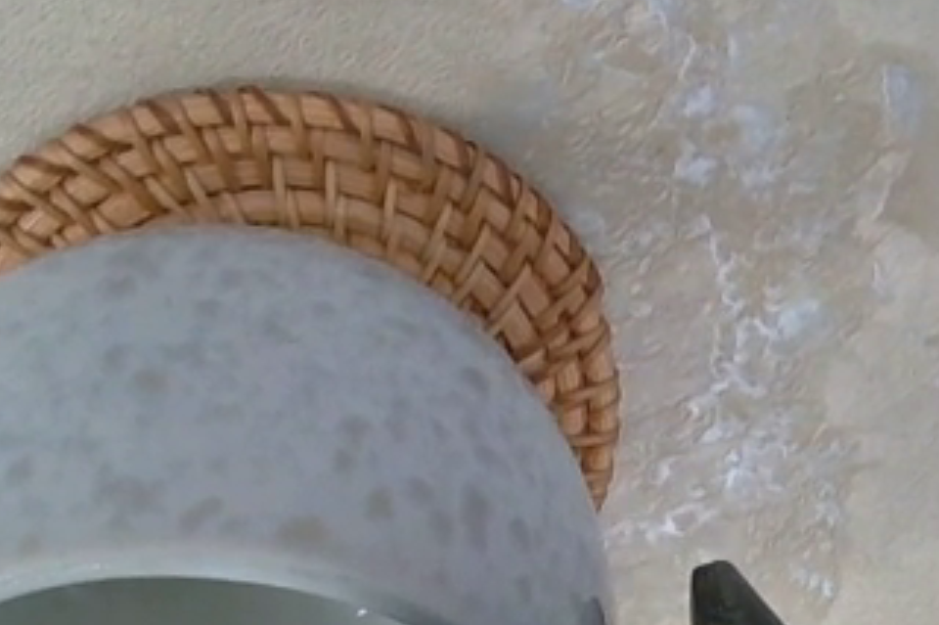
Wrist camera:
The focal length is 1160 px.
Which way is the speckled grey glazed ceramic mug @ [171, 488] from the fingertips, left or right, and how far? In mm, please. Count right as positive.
-36
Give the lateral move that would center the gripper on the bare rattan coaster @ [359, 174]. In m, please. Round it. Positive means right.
-0.04
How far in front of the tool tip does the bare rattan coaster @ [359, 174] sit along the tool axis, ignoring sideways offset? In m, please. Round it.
0.05
